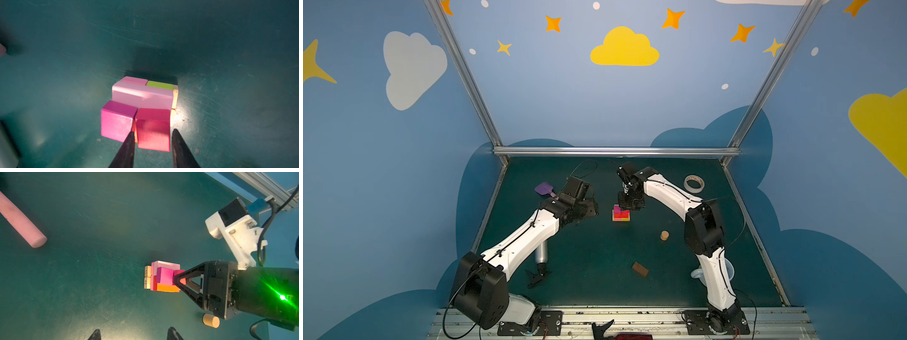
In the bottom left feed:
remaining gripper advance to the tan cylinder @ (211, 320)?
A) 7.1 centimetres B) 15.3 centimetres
B
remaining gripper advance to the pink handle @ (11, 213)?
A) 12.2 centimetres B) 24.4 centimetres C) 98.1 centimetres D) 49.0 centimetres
A
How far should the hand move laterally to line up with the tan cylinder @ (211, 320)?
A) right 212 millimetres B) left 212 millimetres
A
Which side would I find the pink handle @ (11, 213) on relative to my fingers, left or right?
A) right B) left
B
